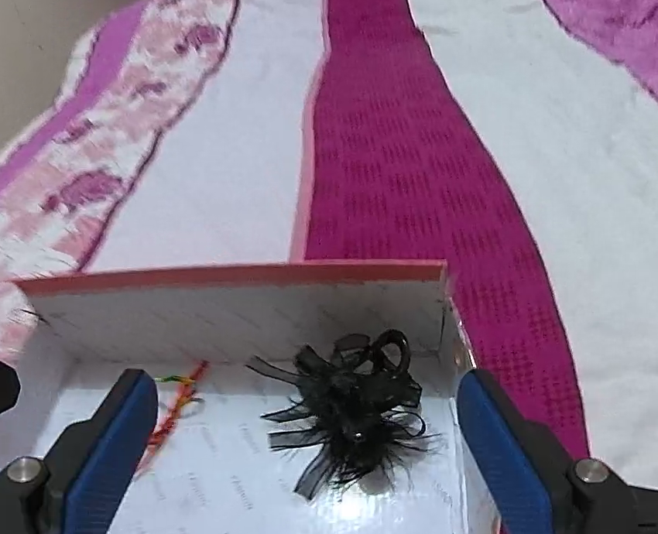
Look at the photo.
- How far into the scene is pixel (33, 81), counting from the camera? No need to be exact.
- 180 centimetres.
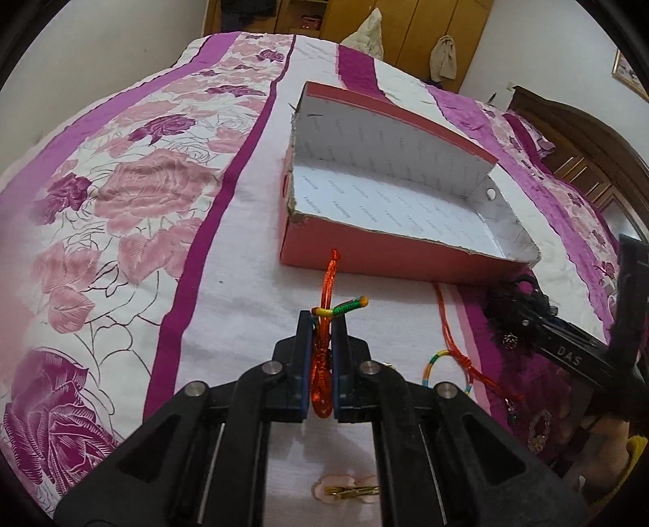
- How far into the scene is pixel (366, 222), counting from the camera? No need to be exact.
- 21 centimetres.
